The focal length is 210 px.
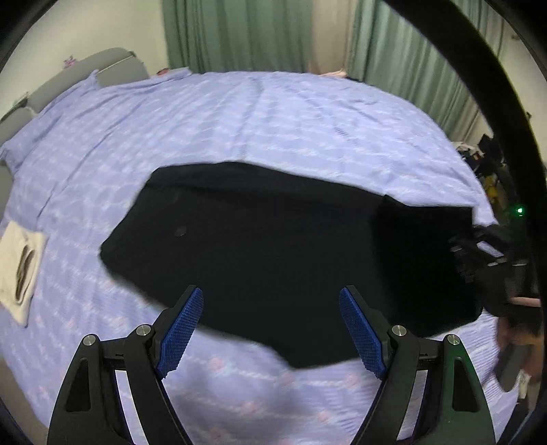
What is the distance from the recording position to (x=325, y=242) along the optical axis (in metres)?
0.229

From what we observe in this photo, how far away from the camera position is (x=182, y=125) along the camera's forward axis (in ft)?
1.275

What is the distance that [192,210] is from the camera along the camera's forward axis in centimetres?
24.8

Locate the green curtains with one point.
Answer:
(239,34)

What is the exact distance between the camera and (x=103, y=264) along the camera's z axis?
20.2 cm

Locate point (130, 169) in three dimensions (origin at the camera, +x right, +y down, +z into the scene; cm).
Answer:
(-24.2, -11.1, 30.3)

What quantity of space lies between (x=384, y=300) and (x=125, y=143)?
0.542 metres

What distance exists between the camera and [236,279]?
0.653 feet

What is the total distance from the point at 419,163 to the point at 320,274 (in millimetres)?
368

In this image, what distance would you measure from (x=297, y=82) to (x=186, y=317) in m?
0.803

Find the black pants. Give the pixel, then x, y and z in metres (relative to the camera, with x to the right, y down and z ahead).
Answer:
[256,240], at (-0.013, 0.008, 0.226)

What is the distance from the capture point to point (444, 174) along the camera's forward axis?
1.157 ft

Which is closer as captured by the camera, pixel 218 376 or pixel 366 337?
pixel 366 337

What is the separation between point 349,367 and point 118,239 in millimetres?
296

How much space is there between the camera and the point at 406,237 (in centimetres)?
24.0

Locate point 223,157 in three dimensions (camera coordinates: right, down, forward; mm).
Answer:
(-71, -117, 313)

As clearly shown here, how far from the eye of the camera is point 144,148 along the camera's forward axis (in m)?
0.341

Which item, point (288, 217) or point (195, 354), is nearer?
point (195, 354)
